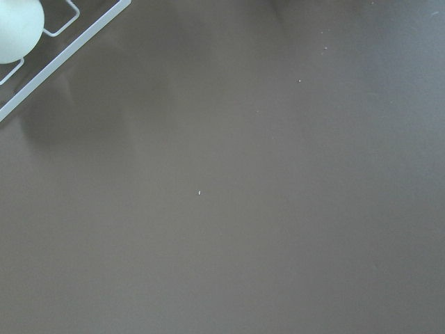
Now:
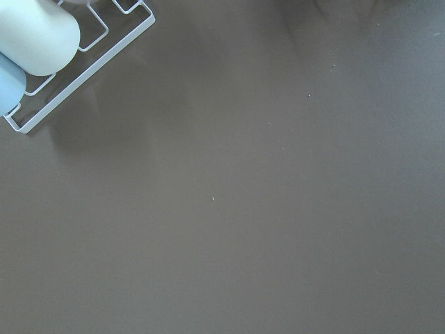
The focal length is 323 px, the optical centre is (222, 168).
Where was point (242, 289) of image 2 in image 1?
[229, 287]
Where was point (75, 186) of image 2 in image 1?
[50, 182]
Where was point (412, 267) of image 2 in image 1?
[407, 262]
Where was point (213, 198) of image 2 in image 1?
[197, 193]
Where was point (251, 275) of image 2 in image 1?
[239, 274]
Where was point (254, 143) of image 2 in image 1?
[241, 134]
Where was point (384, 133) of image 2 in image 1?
[378, 121]
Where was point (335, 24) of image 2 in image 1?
[326, 3]
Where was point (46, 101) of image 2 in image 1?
[15, 91]
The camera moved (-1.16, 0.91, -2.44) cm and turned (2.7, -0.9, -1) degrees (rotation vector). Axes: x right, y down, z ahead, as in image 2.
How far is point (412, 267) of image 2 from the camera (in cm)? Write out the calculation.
Match in image 1: (407, 262)
Lens distortion: small
With the camera's turn undone = (407, 262) rotated by (-2.7, 0.9, 1) degrees = (415, 283)
Parallax in y = 283 − 267 = 16 px
Pixels from centre = 283 − 168 = 115 px
Depth = (focal length × move down − pixels from centre × move ahead) ÷ parallax = (323 × 0.91 − 115 × (-2.44)) ÷ 16 = (293.93 − (-280.6)) ÷ 16 = 574.53 ÷ 16 = 35.9 cm
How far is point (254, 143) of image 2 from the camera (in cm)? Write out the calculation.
Match in image 1: (241, 134)
Lens distortion: small
With the camera's turn undone = (241, 134) rotated by (-2.7, 0.9, 1) degrees = (246, 150)
Parallax in x = 246 − 254 = -8 px, too small to triangulate
Estimated depth ≈ 39.1 cm
